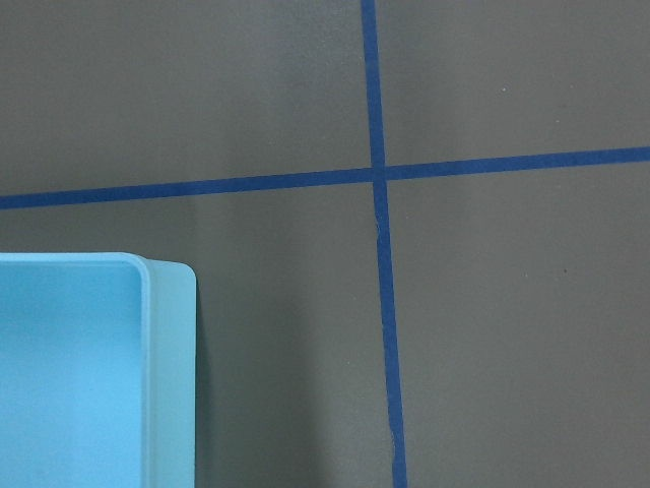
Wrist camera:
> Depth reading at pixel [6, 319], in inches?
14
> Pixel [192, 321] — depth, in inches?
13
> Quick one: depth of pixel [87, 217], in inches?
14
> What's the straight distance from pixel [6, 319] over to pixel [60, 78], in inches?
7
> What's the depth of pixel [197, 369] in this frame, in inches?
14
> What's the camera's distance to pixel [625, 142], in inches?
13
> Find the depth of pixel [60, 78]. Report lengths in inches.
14
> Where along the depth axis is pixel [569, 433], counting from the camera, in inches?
13
